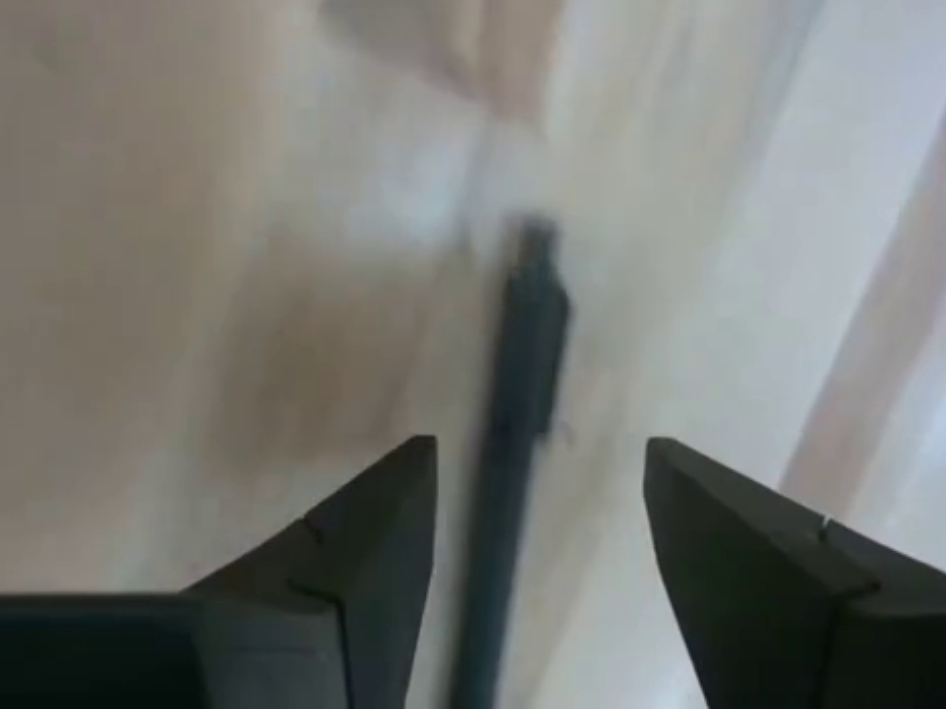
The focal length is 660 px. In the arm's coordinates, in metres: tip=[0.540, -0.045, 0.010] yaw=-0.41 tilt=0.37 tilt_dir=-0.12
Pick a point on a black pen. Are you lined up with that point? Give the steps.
Black pen: pixel (516, 403)
Where the gripper would land: (503, 422)
Gap right in the picture ≈ 0.003 m
Gap up in the picture ≈ 0.003 m
Picture right, in the arm's axes = (cos(yaw), sin(yaw)) = (cos(-0.41), sin(-0.41)) = (0.917, -0.399)
Picture up, in the arm's axes = (-sin(yaw), cos(yaw)) = (0.399, 0.917)
Move = gap right × picture right + gap up × picture up = 0.003 × (0.917, -0.399) + 0.003 × (0.399, 0.917) = (0.004, 0.002) m
Goal = tip + move = (0.540, -0.045) + (0.004, 0.002) = (0.544, -0.043) m
Distance to move = √(0.004² + 0.002²) = 0.004 m
Lined up (within 0.02 m)? 0.004 < 0.02, so yes
